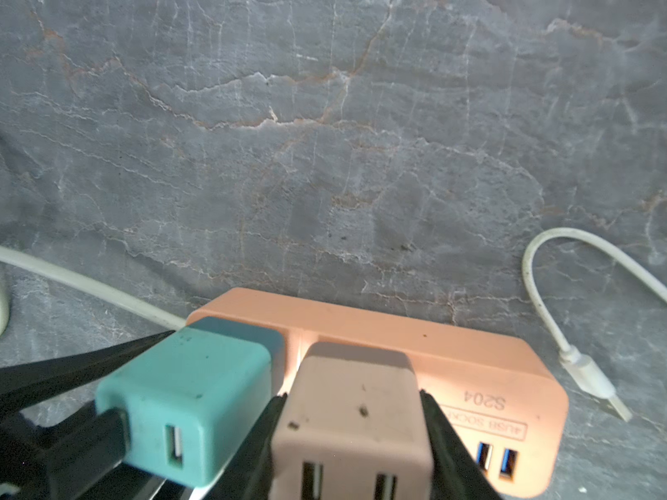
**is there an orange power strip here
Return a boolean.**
true

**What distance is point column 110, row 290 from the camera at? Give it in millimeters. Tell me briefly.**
185 millimeters, roughly.

